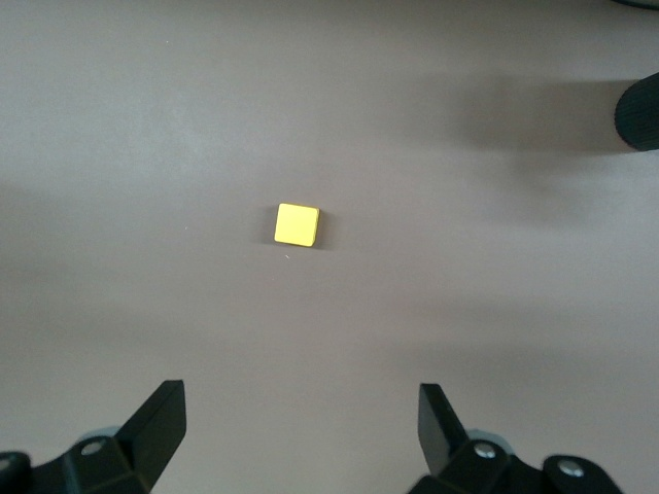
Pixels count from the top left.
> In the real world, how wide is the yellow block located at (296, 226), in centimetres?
5.1 centimetres
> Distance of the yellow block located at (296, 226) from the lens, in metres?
0.515 metres
